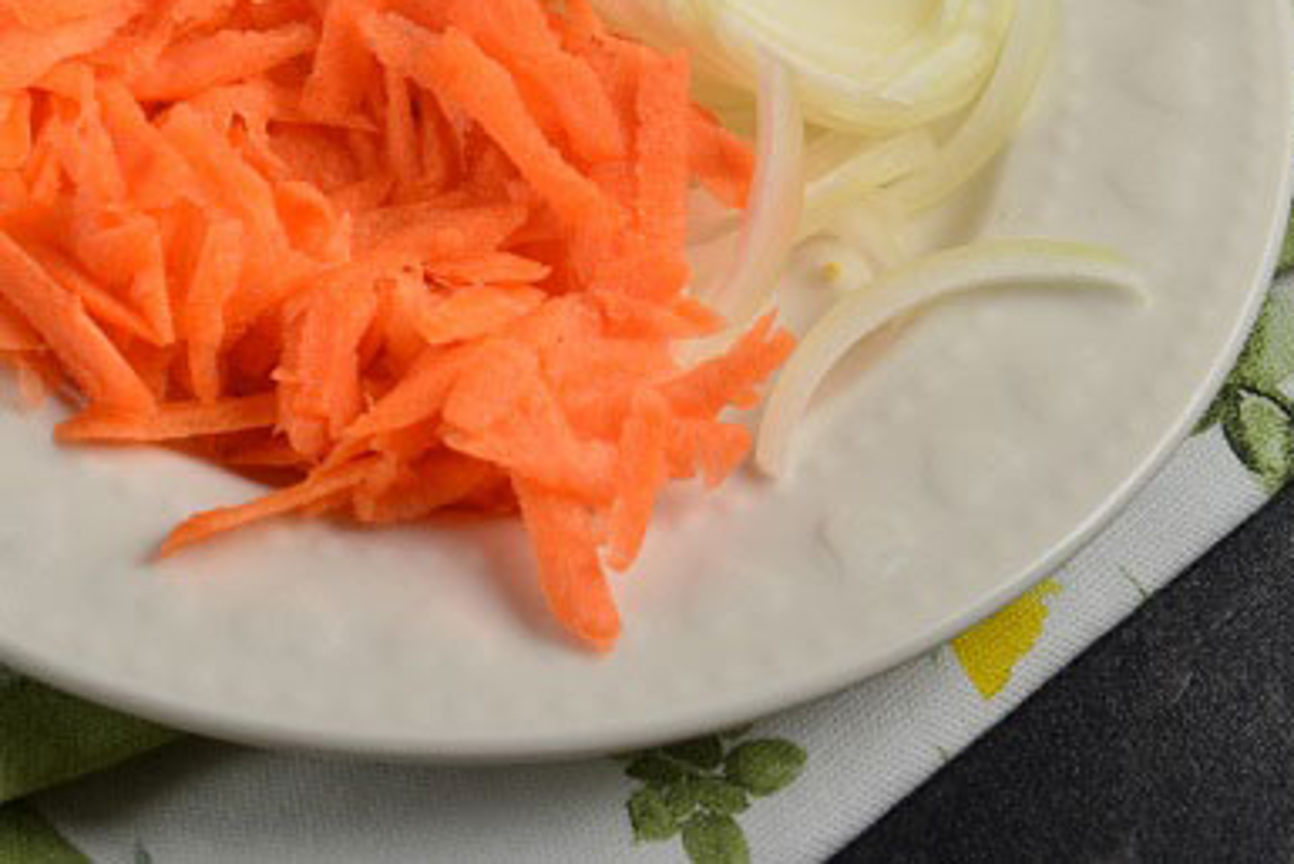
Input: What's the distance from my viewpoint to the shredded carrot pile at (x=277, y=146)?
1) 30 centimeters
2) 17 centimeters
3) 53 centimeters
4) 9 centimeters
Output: 3) 53 centimeters
